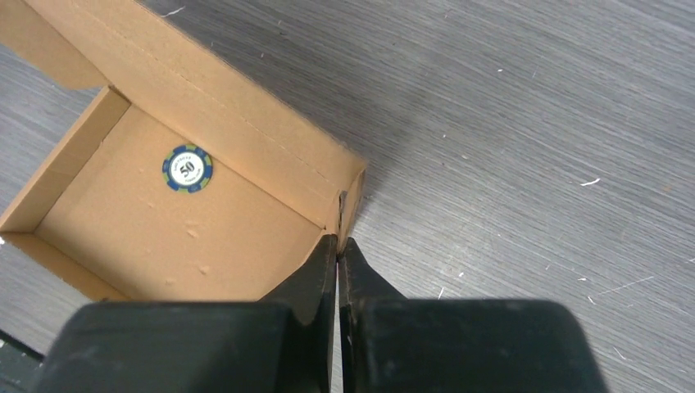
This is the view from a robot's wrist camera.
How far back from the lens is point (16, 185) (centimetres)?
33.9 cm
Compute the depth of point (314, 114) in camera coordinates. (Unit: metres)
0.274 m
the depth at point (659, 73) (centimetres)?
22.9 cm
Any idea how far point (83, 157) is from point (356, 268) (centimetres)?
28.9 cm
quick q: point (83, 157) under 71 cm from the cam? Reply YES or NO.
YES
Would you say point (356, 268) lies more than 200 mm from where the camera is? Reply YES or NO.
NO
